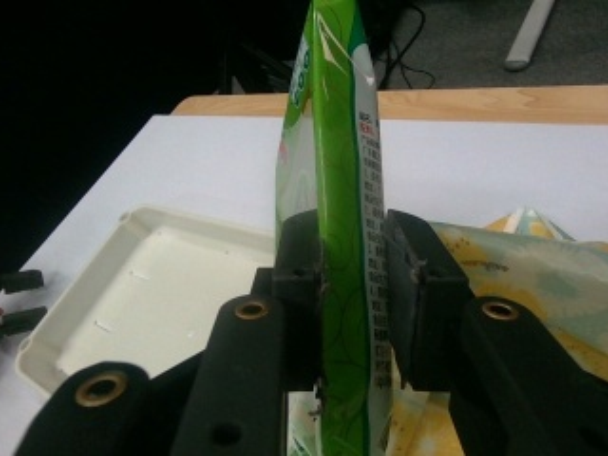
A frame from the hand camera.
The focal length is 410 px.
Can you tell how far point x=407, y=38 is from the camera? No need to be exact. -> 1.64 m
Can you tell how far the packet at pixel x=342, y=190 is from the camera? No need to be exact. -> 0.09 m
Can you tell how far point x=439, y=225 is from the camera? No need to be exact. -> 0.19 m
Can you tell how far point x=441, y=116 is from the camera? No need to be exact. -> 0.45 m
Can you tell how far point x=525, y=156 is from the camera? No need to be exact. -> 0.36 m
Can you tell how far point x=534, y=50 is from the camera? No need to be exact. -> 1.30 m
